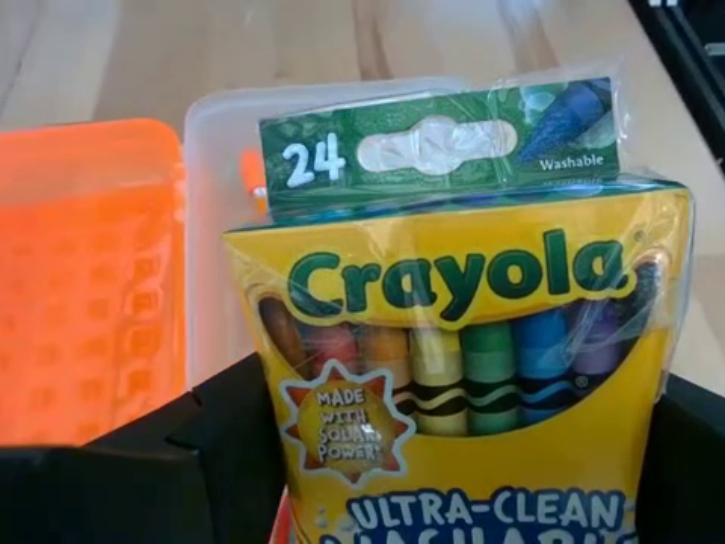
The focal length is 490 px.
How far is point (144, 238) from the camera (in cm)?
21.9
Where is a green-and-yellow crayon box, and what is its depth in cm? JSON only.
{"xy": [467, 318], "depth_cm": 7.0}
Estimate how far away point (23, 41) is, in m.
0.28
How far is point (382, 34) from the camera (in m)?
0.30
